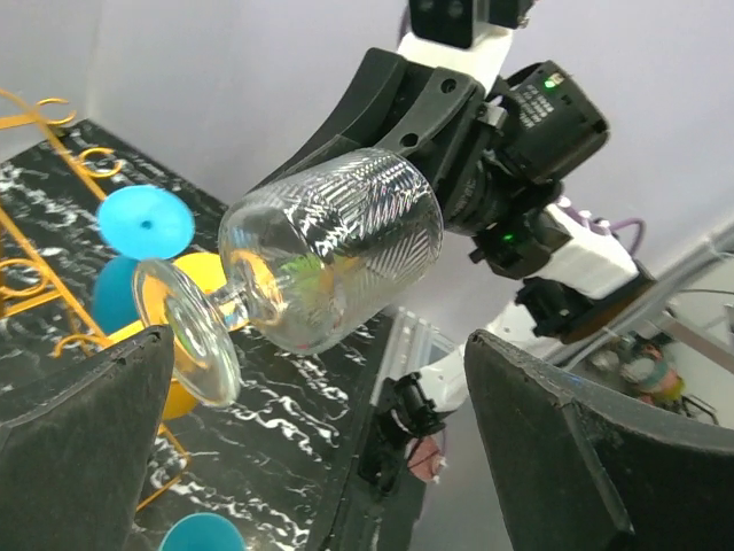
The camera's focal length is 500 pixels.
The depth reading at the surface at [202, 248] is eighty-seven centimetres.
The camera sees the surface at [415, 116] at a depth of twenty-three centimetres.
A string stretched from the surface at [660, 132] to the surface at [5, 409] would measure eighty-two centimetres.
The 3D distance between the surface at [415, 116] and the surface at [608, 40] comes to fifty-seven centimetres.
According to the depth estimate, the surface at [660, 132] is seventy-two centimetres from the camera.
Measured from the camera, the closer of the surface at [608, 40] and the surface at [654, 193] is the surface at [608, 40].
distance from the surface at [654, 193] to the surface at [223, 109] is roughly seventy-one centimetres
